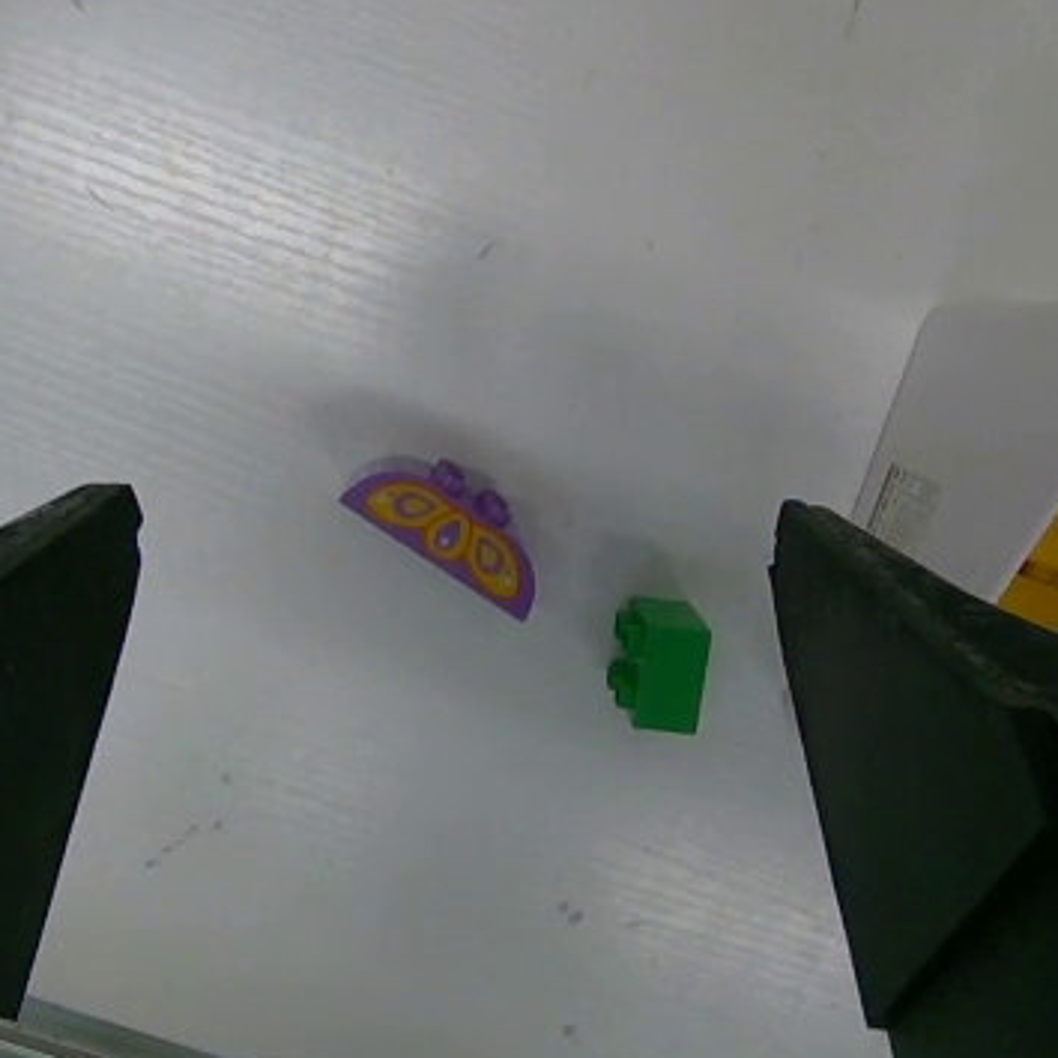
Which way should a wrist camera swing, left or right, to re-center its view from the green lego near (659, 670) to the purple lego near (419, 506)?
Left.

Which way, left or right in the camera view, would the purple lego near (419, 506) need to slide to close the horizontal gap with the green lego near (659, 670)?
Right.

